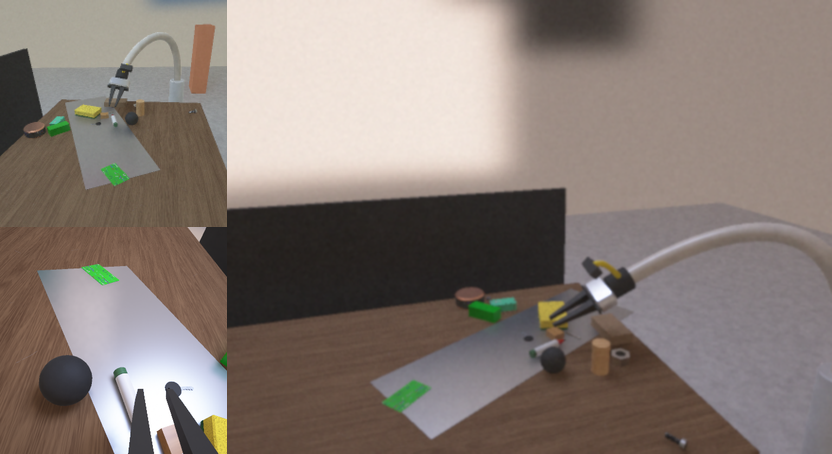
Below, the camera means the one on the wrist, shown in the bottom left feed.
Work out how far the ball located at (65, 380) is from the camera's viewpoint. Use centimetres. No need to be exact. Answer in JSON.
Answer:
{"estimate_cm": 16}
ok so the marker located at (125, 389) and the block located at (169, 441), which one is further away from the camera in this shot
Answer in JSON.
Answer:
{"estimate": "marker"}
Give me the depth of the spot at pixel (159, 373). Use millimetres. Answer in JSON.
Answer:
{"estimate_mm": 247}
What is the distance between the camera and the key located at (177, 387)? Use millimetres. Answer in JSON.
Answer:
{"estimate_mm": 230}
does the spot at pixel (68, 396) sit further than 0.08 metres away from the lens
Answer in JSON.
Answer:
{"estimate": true}
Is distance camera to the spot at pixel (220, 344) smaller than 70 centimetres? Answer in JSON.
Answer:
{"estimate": true}
